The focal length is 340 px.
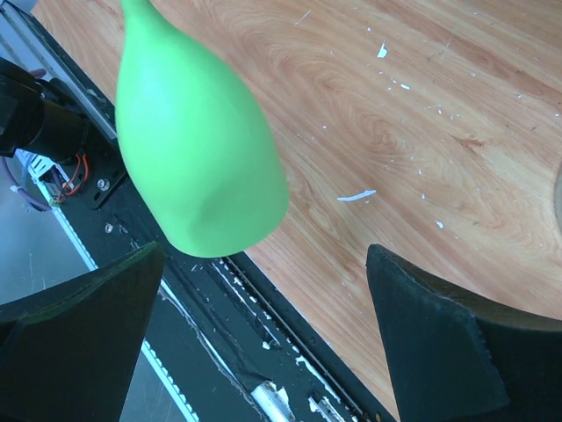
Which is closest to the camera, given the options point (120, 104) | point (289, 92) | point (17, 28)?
point (120, 104)

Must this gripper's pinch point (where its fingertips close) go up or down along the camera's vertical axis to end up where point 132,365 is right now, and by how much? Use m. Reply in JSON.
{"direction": "down", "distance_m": 0.036}

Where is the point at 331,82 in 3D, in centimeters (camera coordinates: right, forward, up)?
(5.1, 32.8, 12.2)

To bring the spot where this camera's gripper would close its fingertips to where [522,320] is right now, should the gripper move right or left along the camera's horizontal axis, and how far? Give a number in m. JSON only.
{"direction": "right", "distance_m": 0.057}

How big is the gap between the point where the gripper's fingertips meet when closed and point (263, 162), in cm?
4.8

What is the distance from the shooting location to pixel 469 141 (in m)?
0.279

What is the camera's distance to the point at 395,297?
0.116 metres

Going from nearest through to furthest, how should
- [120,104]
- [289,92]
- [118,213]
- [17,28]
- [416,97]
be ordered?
[120,104], [416,97], [289,92], [118,213], [17,28]

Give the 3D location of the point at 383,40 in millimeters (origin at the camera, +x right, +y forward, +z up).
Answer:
(98, 317, 157)

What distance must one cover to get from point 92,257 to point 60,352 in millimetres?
349

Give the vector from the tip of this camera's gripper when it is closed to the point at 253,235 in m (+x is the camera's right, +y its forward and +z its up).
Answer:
(-0.007, 0.037, 0.005)

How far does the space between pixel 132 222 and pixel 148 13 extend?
28.7 centimetres

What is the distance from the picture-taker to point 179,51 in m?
0.139

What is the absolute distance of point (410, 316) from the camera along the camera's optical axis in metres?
0.103

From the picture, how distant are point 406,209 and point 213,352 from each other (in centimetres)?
22.0

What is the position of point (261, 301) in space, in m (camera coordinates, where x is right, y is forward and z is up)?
(-0.016, 0.319, -0.086)

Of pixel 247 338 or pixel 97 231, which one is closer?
pixel 247 338

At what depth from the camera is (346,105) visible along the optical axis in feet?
1.048

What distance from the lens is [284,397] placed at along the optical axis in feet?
0.973

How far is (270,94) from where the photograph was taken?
0.348 m

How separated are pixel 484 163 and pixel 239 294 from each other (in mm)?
241

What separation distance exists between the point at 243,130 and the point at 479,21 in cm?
26.4

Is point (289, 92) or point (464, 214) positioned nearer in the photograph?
point (464, 214)

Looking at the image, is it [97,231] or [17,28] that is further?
[17,28]

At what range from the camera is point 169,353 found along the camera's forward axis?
0.338 m

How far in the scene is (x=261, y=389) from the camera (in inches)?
11.93

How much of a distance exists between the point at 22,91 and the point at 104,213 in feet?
0.469
